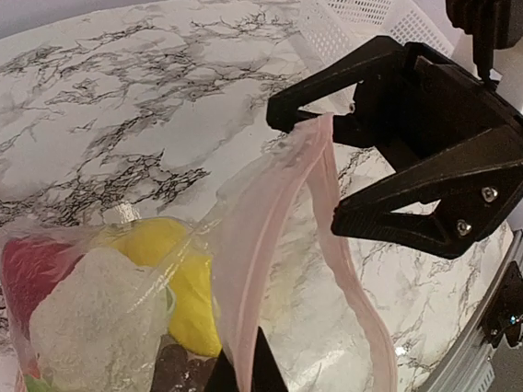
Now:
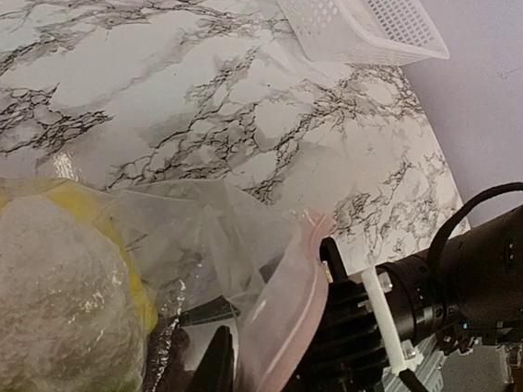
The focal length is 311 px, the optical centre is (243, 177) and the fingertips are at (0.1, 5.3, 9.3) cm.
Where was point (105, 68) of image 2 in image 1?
[197, 134]
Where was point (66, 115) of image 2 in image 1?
[175, 173]
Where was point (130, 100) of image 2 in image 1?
[221, 158]
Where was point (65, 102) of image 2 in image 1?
[172, 163]
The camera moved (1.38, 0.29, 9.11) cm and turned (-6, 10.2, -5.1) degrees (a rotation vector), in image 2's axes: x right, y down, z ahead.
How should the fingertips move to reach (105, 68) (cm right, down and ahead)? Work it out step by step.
In image 1: (197, 134)
Lens distortion: too large to triangulate
Depth: about 24.9 cm
Right of the camera: about -12.4 cm
Down from the camera: about -9.8 cm
Offset = (right, down, depth) - fingertips = (-12.4, -9.8, 24.9) - (0.1, 5.3, 9.3) = (-12.5, -15.1, 15.6) cm
Between the fingers? no
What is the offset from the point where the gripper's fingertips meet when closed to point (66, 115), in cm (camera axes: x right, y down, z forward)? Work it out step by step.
In image 1: (175, 173)
Lens distortion: too large to triangulate
Depth: about 22.1 cm
Right of the camera: about -14.3 cm
Down from the camera: about -5.0 cm
Offset = (right, down, depth) - fingertips = (-14.3, -5.0, 22.1) - (0.1, 5.3, 9.3) = (-14.4, -10.3, 12.8) cm
Between the fingers? no
